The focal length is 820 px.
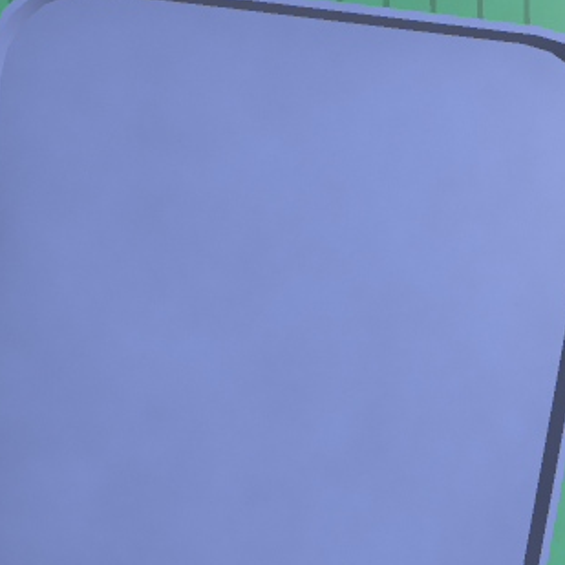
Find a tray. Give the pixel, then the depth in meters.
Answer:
(275, 317), 0.350 meters

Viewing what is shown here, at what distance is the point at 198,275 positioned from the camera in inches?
13.65

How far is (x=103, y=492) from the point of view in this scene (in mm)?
351

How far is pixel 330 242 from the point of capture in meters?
0.35

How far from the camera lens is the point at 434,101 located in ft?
1.14

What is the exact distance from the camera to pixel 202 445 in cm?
35.2

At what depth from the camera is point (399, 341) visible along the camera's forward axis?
354 mm

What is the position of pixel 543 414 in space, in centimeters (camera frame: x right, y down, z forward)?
(11.4, 5.8, 35.9)

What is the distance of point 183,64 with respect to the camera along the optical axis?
34.0cm

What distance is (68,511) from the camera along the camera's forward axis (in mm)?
351
